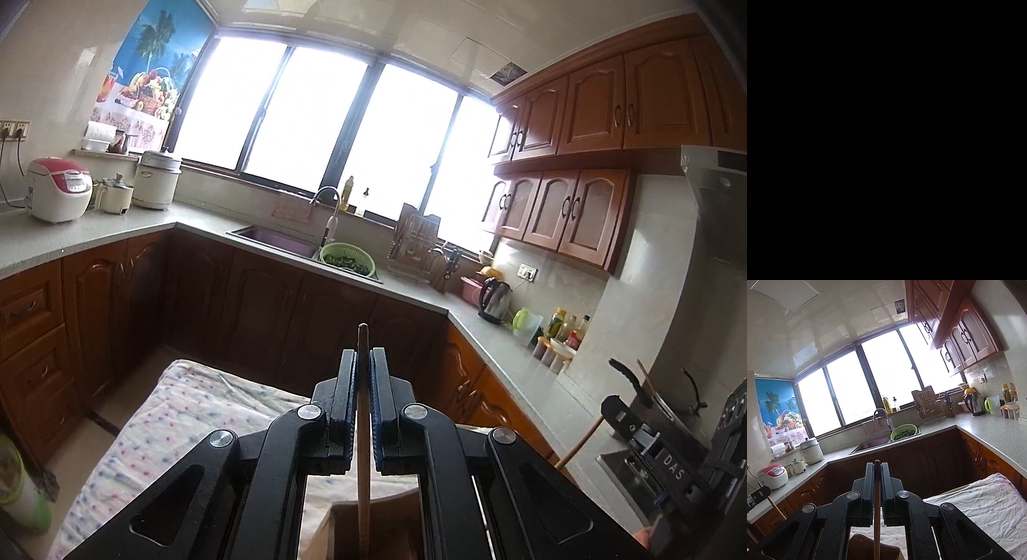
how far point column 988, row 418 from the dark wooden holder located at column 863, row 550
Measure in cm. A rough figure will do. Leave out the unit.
124
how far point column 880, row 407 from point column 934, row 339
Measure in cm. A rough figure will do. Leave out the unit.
120
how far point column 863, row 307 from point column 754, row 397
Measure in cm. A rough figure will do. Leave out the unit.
170
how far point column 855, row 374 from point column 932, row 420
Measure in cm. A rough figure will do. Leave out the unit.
132
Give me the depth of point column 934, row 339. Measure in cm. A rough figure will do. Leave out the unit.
138
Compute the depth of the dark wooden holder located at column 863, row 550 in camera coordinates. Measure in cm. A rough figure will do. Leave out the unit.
20
